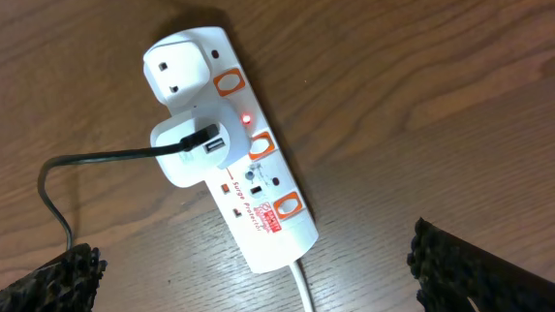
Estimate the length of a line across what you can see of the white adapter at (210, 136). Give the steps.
Actual span ≈ 20.7 cm
Endpoints: (164, 39), (273, 269)
Span in pixels = √((273 - 164)² + (269 - 39)²) = 255 px
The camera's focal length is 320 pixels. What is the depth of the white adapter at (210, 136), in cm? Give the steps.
Distance = focal length × actual span / span in pixels = 320 × 20.7 / 255 = 26.0 cm
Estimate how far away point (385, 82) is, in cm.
25.3
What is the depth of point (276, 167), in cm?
25.2
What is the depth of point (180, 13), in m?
0.260
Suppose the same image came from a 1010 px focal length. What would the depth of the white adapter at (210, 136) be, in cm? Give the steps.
Distance = focal length × actual span / span in pixels = 1010 × 20.7 / 255 = 82.0 cm
